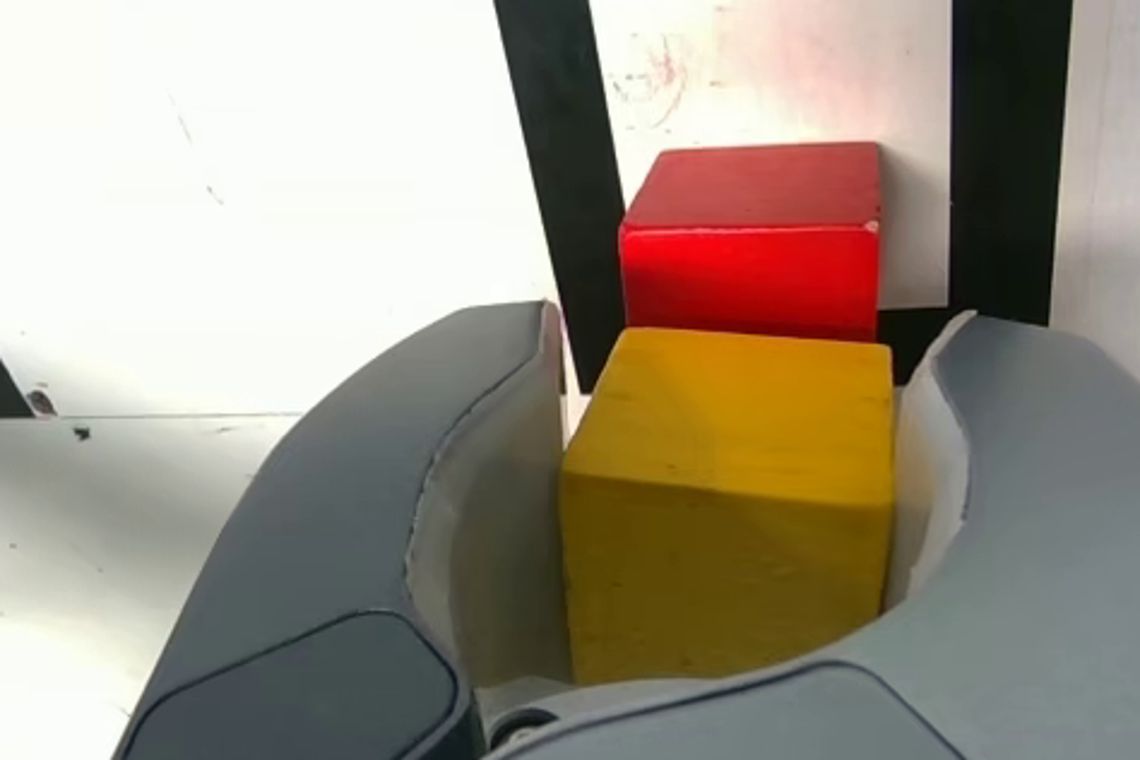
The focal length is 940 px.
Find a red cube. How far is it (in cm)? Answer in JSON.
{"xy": [758, 234], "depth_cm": 14.2}
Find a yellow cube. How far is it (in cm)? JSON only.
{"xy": [729, 494], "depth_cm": 11.0}
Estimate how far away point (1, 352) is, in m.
0.26
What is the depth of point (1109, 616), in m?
0.07
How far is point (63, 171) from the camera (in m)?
0.22
